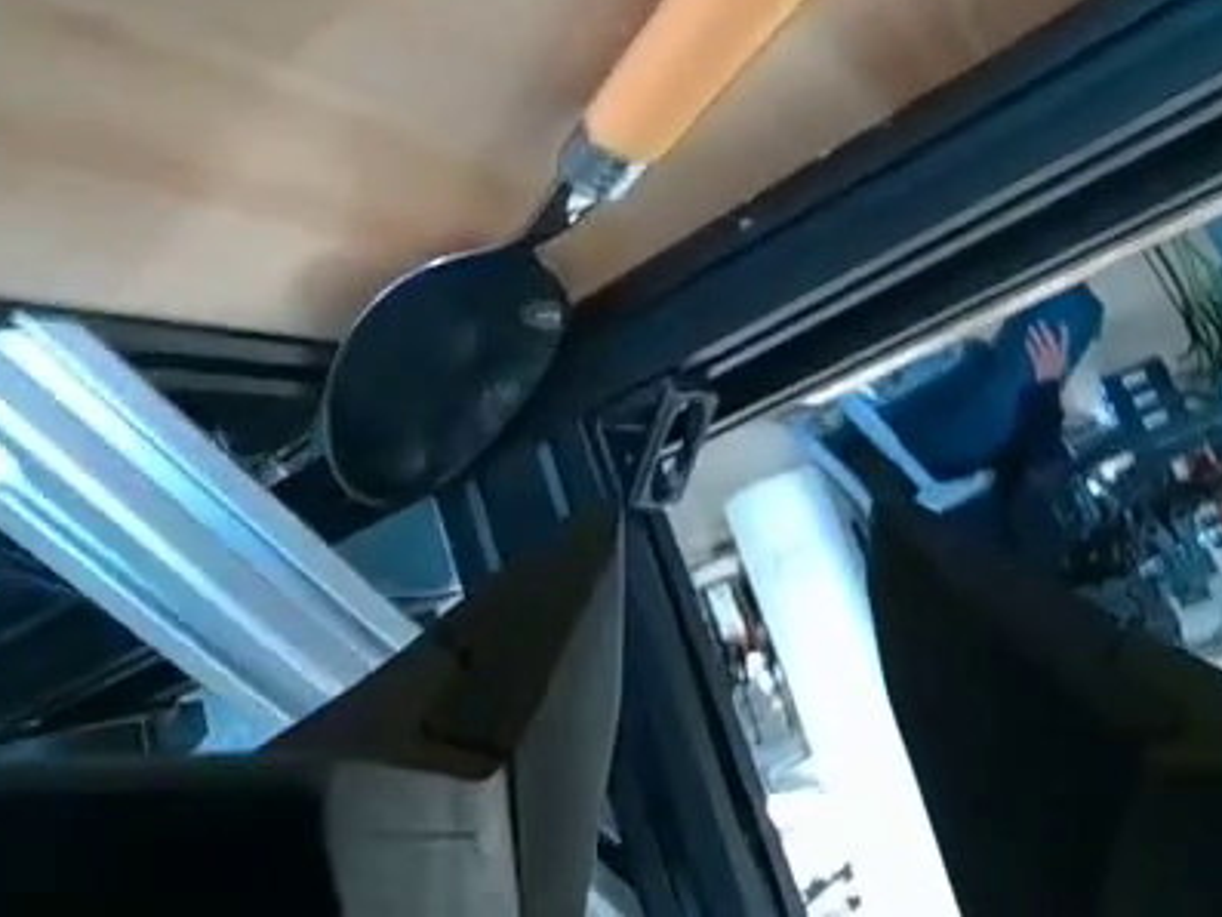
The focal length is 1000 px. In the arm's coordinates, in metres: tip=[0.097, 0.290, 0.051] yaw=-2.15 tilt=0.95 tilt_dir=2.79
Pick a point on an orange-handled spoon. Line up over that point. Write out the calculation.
Orange-handled spoon: at (721, 23)
Going straight down, the gripper lands at: (573, 32)
Gap right in the picture ≈ 0.016 m
Gap up in the picture ≈ 0.009 m
Picture right, in the arm's axes = (cos(yaw), sin(yaw)) = (cos(-2.15), sin(-2.15)) = (-0.547, -0.837)
Picture up, in the arm's axes = (-sin(yaw), cos(yaw)) = (0.837, -0.547)
Move = gap right × picture right + gap up × picture up = 0.016 × (-0.547, -0.837) + 0.009 × (0.837, -0.547) = (-0.001, -0.018) m
Target = tip + move = (0.097, 0.290) + (-0.001, -0.018) = (0.096, 0.272) m
Length of the move = √((-0.001)² + (-0.018)²) = 0.018 m
Lined up before the move (within 0.02 m)? 0.018 < 0.02, so yes
